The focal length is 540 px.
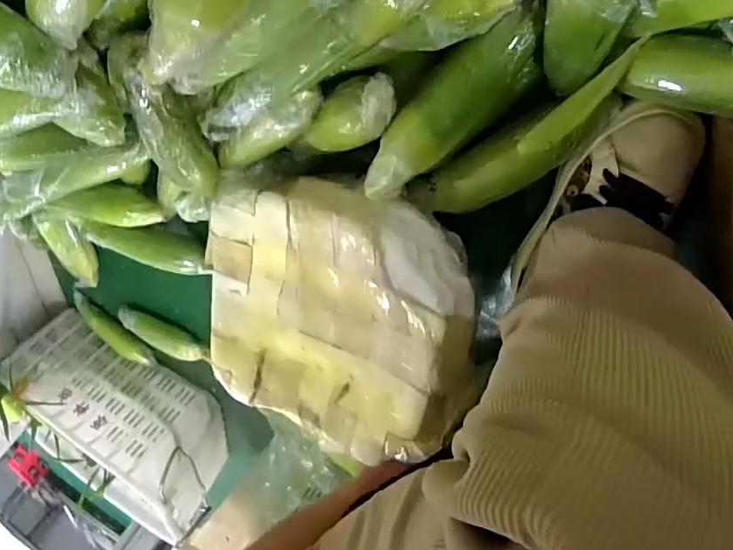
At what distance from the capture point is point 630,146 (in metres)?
0.40

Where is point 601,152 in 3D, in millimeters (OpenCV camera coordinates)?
(200, -101, 419)

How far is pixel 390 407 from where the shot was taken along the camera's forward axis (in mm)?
541

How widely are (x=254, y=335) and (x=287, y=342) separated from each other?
0.144 ft

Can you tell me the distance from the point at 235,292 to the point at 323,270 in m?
0.12

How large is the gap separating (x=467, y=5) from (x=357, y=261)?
260mm

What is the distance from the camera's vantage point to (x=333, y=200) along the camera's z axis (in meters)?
0.49

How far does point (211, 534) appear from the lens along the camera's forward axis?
0.82 meters

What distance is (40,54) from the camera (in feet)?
0.87

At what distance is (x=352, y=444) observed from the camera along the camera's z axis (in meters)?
0.58

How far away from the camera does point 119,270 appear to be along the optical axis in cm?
105.1

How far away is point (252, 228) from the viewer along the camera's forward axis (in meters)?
0.55

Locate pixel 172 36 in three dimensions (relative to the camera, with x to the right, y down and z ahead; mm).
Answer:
(-106, -133, 265)

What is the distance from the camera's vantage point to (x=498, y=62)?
0.37 m

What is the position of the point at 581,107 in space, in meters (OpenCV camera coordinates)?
(0.163, -0.123, 0.368)
